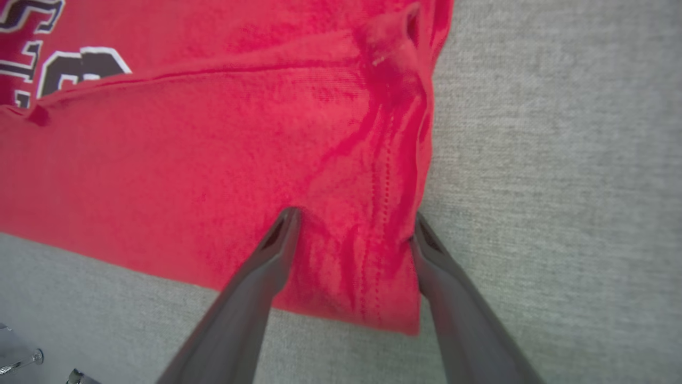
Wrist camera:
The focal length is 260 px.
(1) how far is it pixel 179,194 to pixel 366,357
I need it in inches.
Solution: 4.4
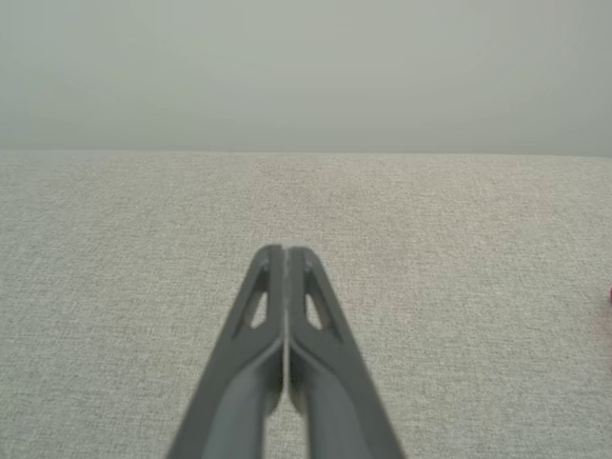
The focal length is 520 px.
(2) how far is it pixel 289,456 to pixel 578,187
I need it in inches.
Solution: 13.7
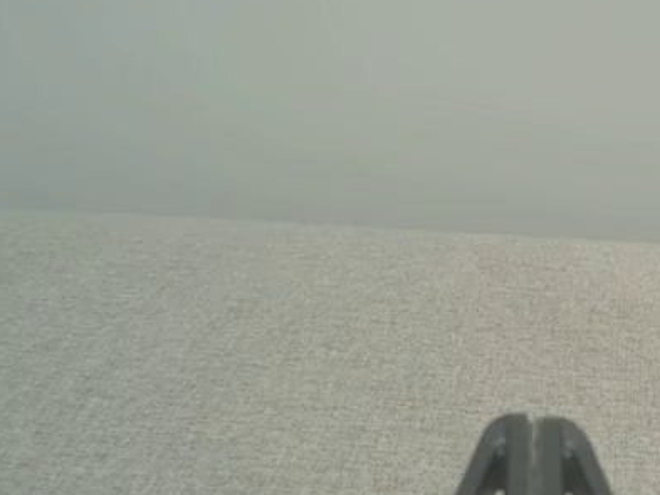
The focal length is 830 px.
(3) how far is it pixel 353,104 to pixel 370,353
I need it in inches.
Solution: 14.4
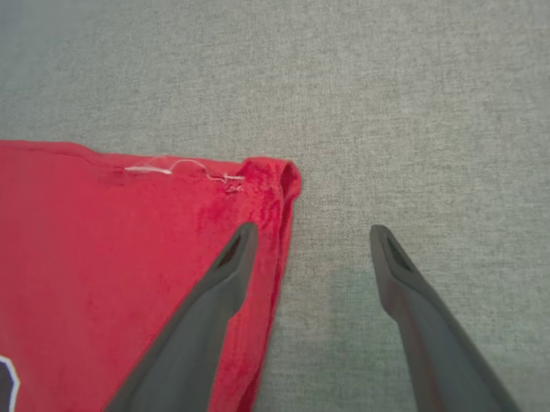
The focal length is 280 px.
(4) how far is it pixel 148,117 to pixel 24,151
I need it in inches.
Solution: 3.6
